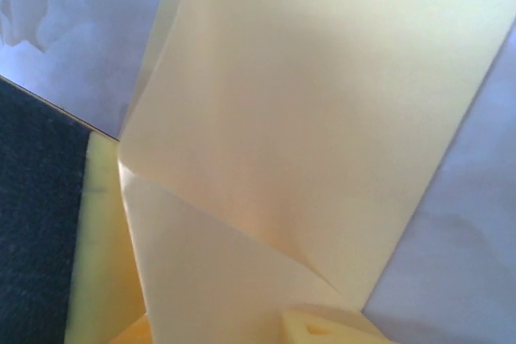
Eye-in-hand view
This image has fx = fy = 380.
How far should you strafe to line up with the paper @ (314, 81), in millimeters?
Right 21 millimeters.
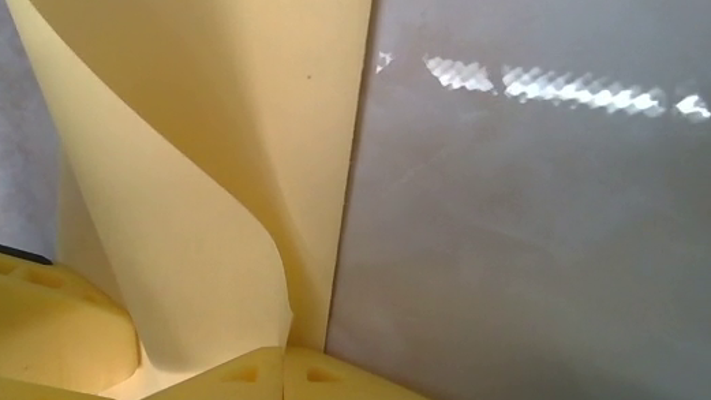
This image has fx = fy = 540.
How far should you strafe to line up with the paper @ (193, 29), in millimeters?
Left 16 millimeters.
